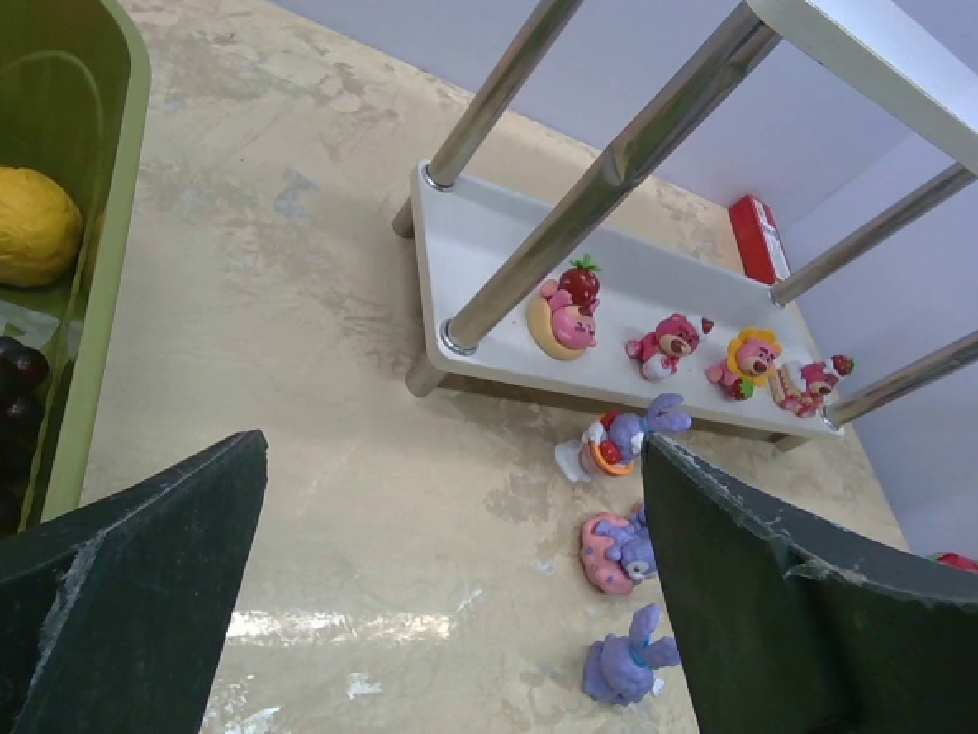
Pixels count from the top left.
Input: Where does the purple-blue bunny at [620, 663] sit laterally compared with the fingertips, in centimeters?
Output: The arm's lateral step to align the jaws with the purple-blue bunny at [620, 663] is 9.4 centimeters to the right.
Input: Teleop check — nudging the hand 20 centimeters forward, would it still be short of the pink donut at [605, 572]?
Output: no
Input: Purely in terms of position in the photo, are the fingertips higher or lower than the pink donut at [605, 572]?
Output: In the photo, the fingertips appear higher than the pink donut at [605, 572].
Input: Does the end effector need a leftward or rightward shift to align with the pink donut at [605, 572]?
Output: The pink donut at [605, 572] is positioned to the gripper's right.
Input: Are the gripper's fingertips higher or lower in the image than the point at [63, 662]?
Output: In the image, the gripper's fingertips appear higher than the point at [63, 662].
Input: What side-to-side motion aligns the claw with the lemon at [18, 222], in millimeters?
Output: I need to move sideways to line up with the lemon at [18, 222], and the move is 224 millimeters to the left.
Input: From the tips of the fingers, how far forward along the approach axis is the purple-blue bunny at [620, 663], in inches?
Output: The remaining forward travel before the fingers are even with the purple-blue bunny at [620, 663] is 1.5 inches.
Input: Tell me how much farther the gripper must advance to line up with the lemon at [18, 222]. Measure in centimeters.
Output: Only counting the approach direction, the lemon at [18, 222] is forward of the fingertip plane by 17.7 centimeters.
